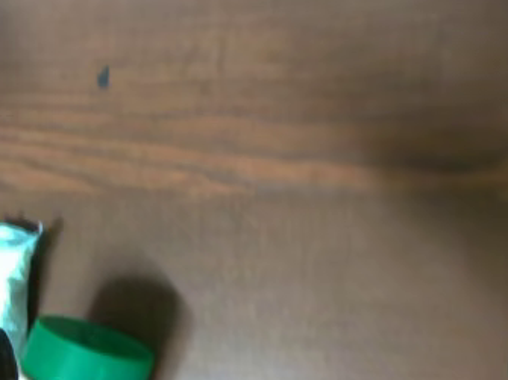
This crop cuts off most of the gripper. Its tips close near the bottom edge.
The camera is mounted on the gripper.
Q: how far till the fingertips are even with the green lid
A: ~10.5 cm
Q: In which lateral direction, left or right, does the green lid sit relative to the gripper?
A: left
